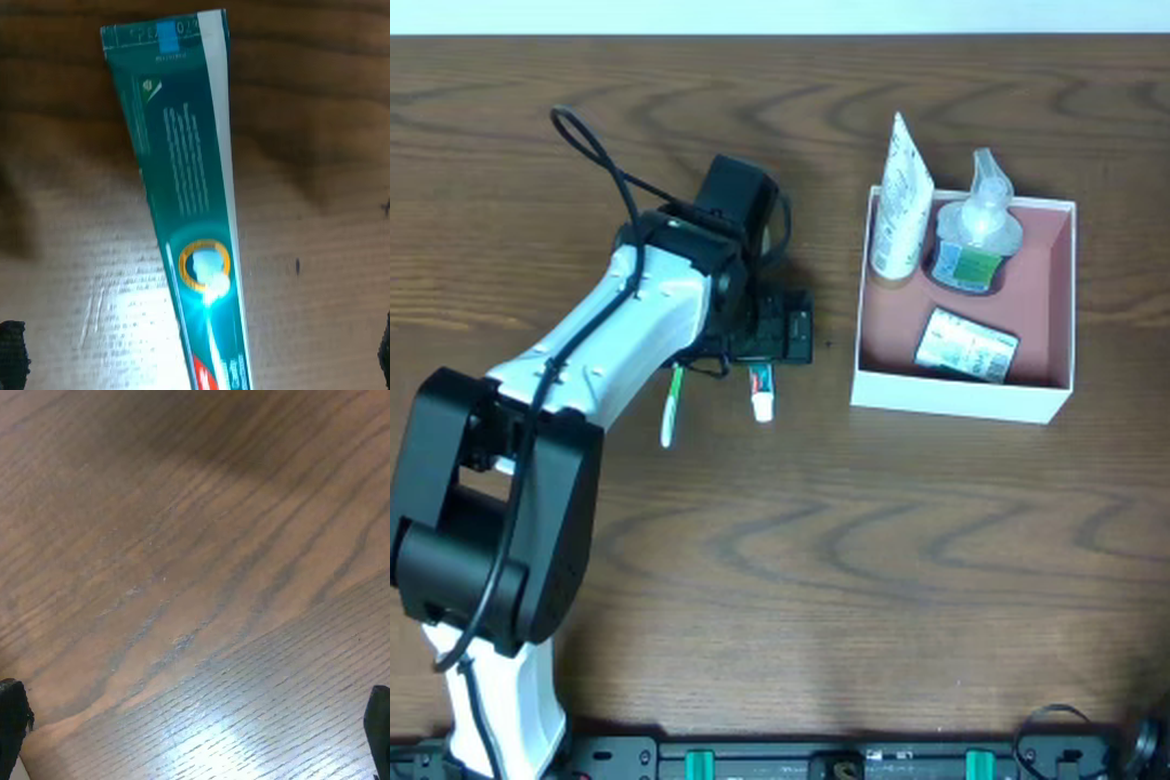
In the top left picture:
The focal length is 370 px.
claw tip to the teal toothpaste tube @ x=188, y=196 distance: 1.4 in.
